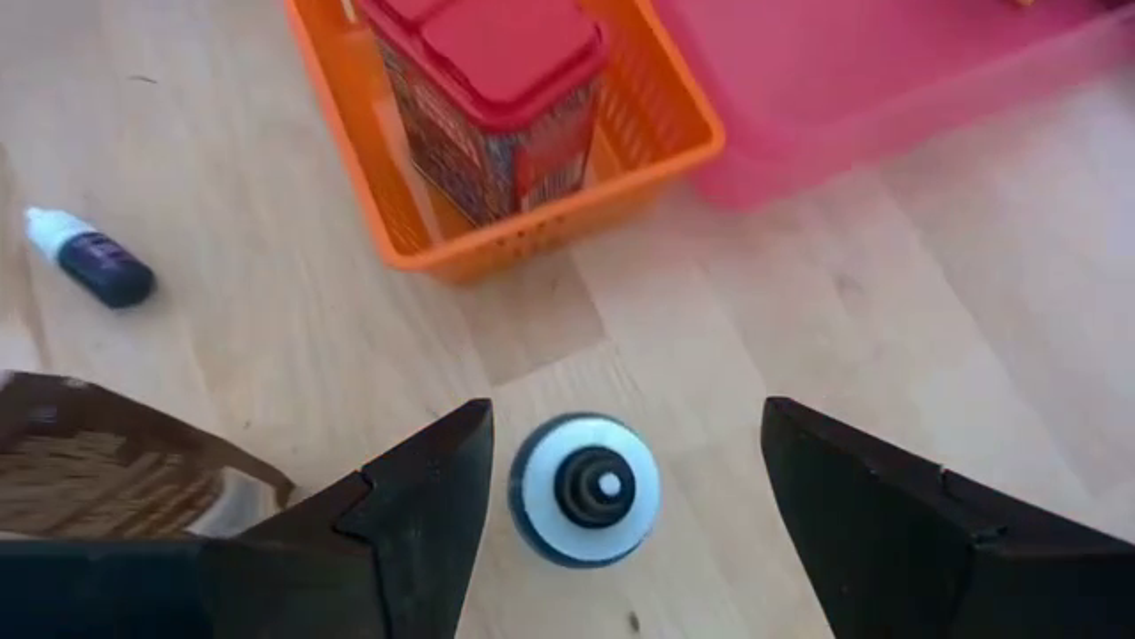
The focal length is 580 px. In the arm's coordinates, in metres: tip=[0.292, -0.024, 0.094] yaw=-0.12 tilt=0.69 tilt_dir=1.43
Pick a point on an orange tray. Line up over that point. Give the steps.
Orange tray: at (665, 132)
Going straight down, the gripper lands at: (595, 465)
Gap right in the image ≈ 0.023 m
Gap up in the image ≈ 0.111 m
Image right, in the arm's axes = (cos(yaw), sin(yaw)) = (cos(-0.12), sin(-0.12)) = (0.993, -0.120)
Image up, in the arm's axes = (-sin(yaw), cos(yaw)) = (0.120, 0.993)
Move = gap right × image right + gap up × image up = 0.023 × (0.993, -0.120) + 0.111 × (0.120, 0.993) = (0.036, 0.107) m
New position = tip + move = (0.292, -0.024) + (0.036, 0.107) = (0.328, 0.083) m
Distance to move = √(0.036² + 0.107²) = 0.113 m
Already lined up (within 0.02 m)? 0.113 ≥ 0.02, so no
